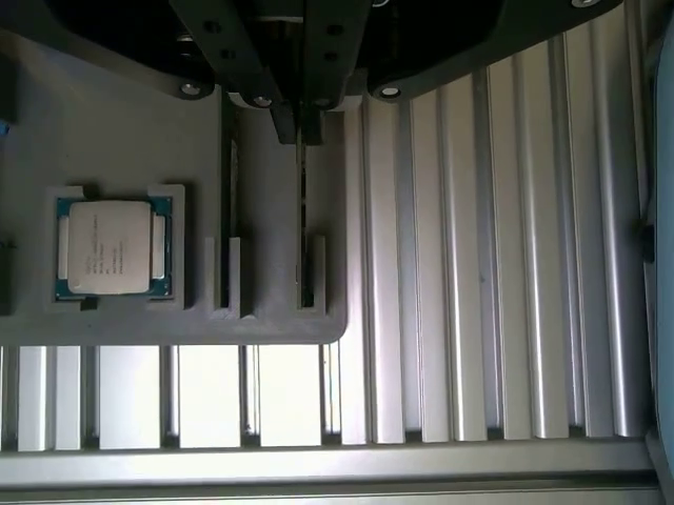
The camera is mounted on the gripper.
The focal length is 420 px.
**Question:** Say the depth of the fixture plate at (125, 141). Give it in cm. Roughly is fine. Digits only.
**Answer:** 20

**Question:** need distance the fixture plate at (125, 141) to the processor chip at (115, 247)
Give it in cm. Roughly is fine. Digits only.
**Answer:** 5

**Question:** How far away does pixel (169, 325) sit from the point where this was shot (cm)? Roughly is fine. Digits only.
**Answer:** 20

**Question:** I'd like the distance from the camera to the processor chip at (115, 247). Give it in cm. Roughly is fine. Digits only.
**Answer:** 18

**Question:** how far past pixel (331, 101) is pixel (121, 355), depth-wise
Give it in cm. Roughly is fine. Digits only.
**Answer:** 9

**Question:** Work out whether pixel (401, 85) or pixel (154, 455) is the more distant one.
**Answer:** pixel (154, 455)

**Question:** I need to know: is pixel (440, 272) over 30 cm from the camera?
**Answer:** Nope

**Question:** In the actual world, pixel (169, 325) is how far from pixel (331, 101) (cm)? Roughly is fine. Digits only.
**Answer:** 14

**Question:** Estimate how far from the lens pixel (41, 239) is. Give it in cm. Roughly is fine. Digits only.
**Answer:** 20

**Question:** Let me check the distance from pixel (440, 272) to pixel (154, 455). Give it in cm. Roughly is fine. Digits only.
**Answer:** 17

